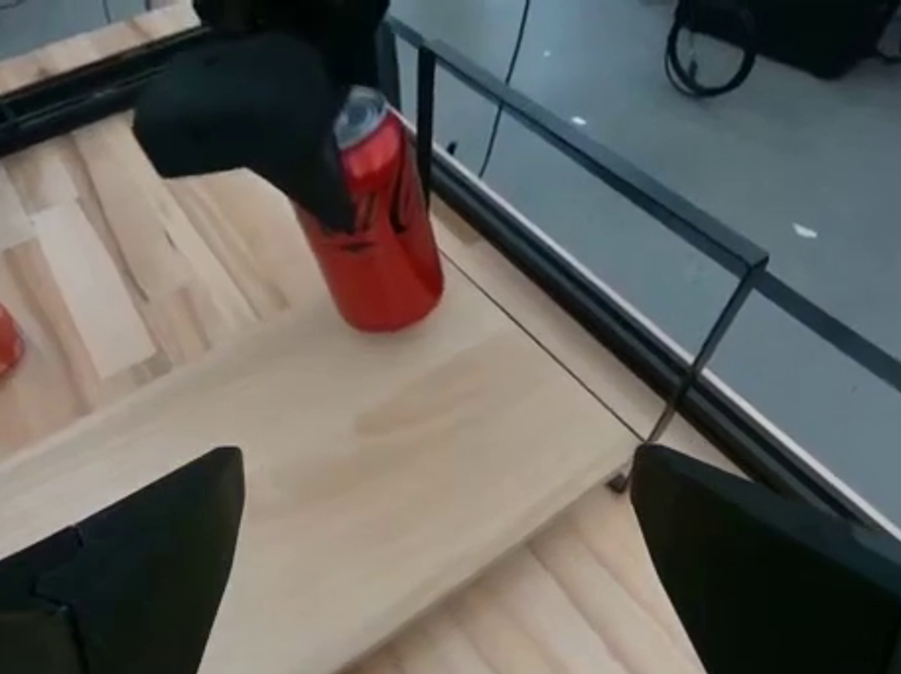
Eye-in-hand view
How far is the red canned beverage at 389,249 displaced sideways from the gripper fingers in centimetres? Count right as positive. -0.9
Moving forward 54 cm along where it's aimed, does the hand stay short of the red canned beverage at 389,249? No.
